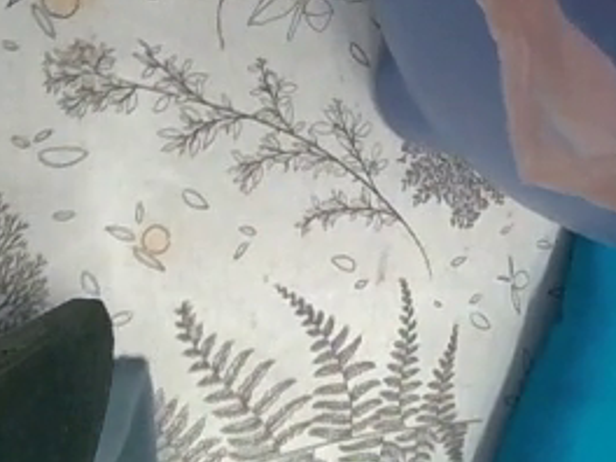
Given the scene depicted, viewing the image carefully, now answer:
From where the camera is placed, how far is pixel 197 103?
0.257 metres

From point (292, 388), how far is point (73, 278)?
7.3 centimetres

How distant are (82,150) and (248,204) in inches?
1.86

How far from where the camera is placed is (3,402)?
11.5 cm

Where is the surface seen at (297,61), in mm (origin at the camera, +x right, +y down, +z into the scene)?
(-2, -46, 270)

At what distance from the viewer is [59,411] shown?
13.3cm

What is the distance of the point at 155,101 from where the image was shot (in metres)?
0.251

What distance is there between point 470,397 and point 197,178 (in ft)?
0.410

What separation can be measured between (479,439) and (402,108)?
0.118 m

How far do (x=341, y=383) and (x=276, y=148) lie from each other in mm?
74

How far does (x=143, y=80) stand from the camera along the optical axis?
9.78 inches

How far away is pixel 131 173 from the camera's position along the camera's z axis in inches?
9.87

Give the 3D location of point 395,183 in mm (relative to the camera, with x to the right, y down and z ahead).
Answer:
(26, -14, 295)

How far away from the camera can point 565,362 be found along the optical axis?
0.326 meters

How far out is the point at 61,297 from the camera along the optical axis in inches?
9.74

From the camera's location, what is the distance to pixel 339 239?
28.8 cm

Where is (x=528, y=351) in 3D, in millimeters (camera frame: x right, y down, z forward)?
(76, 41, 338)
